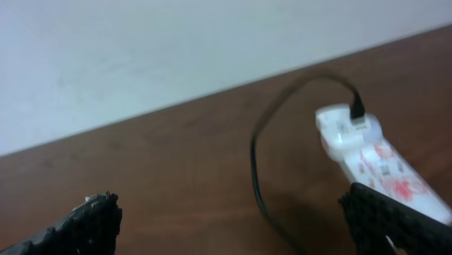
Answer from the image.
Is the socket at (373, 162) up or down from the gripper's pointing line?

Down.

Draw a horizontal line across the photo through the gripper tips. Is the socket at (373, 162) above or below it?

Above.

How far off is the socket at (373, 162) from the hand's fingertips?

262 millimeters.

